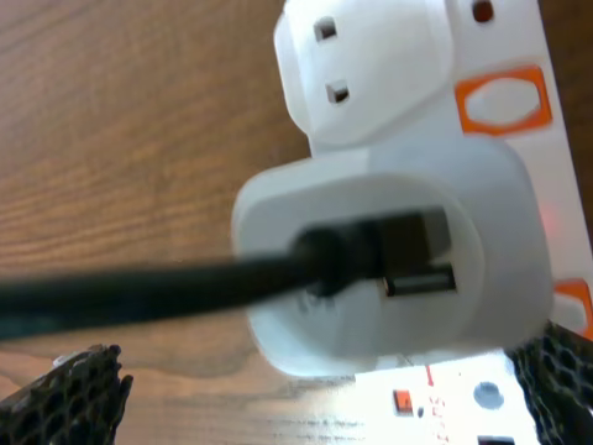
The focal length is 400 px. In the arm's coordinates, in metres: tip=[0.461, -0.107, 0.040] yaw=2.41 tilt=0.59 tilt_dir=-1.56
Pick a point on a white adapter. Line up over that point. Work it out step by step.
White adapter: at (371, 329)
Where the gripper would land: (301, 368)
Error right in the picture ~ 0.018 m
Error up in the picture ~ 0.012 m
Picture right, in the arm's axes = (cos(yaw), sin(yaw)) = (cos(2.41), sin(2.41)) = (-0.744, 0.668)
Picture up, in the arm's axes = (-sin(yaw), cos(yaw)) = (-0.668, -0.744)
Move = error right * picture right + error up * picture up = 0.018 * (-0.744, 0.668) + 0.012 * (-0.668, -0.744) = (-0.021, 0.003) m
New position = tip + move = (0.461, -0.107) + (-0.021, 0.003) = (0.440, -0.104) m
Distance to move = sqrt((-0.021)**2 + 0.003**2) = 0.021 m
Already lined up (within 0.02 m)? 0.021 >= 0.02, so no
